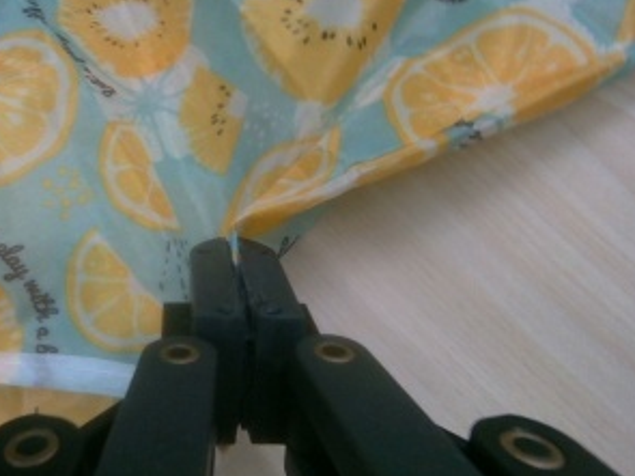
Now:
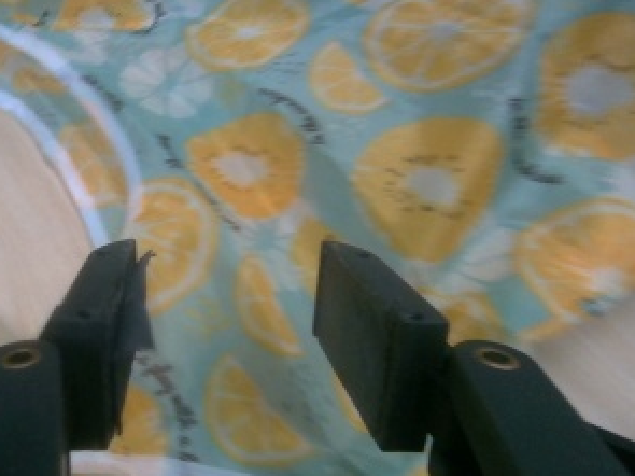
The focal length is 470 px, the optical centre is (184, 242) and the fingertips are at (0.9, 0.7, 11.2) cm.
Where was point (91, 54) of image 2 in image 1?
out of view
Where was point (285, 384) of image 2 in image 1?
[159, 261]
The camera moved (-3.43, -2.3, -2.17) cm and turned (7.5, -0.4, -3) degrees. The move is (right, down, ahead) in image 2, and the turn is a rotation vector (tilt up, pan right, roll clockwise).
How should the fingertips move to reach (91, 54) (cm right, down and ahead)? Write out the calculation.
Same point in image 1: out of view, so can't triangulate
Depth: about 22.5 cm
Right of the camera = (x - centre x) * depth / focal length = (91 - 184) * 22.5 / 470 = -4.5 cm
Down from the camera = (y - centre y) * depth / focal length = (54 - 242) * 22.5 / 470 = -9.0 cm
From the fingertips = (right, down, depth) - fingertips = (-4.5, -9.0, 22.5) - (0.9, 0.7, 11.2) = (-5.4, -9.7, 11.3) cm
Is that point where the fingertips would close? no
